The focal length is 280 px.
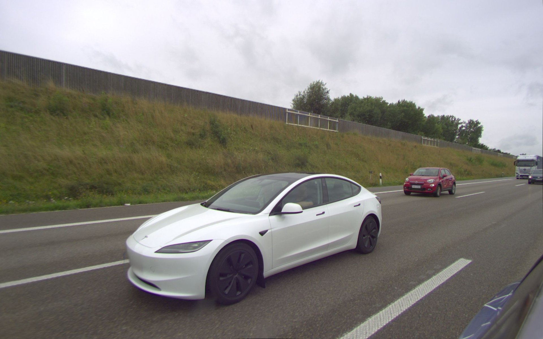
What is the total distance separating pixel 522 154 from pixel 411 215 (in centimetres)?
5578

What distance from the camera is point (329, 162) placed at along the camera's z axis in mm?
28807

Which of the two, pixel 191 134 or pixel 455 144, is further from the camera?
pixel 455 144

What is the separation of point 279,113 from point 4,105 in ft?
79.1

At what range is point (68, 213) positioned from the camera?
886cm

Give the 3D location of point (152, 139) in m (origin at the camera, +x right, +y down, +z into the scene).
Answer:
(-7.84, -1.76, 19.13)

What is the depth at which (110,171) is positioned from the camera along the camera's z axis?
14765 mm

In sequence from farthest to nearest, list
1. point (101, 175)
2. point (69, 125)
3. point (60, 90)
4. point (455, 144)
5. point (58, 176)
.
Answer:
point (455, 144) > point (60, 90) > point (69, 125) > point (101, 175) > point (58, 176)

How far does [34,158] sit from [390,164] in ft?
116

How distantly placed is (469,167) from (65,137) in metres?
67.4

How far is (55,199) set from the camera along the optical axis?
12.2 metres

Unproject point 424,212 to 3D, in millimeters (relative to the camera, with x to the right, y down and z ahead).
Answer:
(5307, 1511, 9547)

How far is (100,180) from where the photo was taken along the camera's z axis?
45.8ft

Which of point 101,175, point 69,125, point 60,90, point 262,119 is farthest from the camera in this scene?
point 262,119

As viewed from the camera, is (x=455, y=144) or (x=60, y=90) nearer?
(x=60, y=90)

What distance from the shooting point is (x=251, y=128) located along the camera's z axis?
27.2 metres

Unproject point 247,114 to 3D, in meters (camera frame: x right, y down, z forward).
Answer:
(-2.25, -5.40, 30.24)

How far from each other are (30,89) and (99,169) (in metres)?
7.68

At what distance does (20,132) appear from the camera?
14.8m

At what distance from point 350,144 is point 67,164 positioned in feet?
101

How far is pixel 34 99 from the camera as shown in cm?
1658

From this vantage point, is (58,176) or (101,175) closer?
(58,176)

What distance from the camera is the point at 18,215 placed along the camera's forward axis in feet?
27.6
